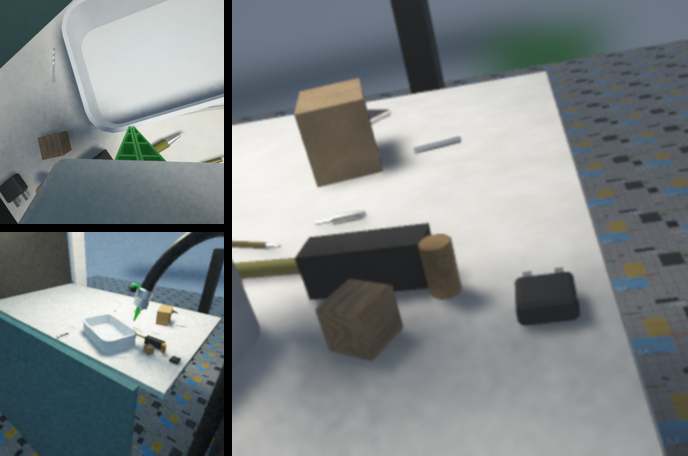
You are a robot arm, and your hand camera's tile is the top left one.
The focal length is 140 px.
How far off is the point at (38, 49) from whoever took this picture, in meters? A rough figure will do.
Roughly 0.27 meters
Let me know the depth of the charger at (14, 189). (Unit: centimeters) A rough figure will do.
Roughly 25 centimeters
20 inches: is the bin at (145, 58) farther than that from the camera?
No
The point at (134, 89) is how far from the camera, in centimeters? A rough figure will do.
Roughly 24 centimeters
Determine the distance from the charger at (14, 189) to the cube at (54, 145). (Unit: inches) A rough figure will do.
Roughly 5 inches
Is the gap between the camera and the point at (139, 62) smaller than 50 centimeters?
Yes
